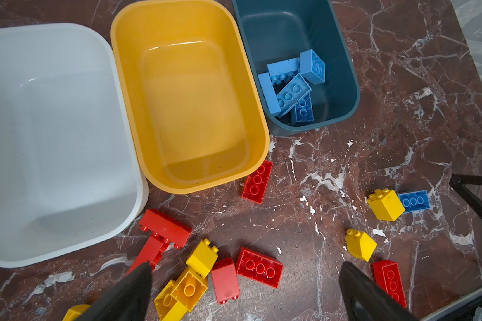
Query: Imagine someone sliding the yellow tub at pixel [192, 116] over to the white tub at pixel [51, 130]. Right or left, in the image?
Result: Left
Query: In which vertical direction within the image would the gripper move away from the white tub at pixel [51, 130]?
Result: Down
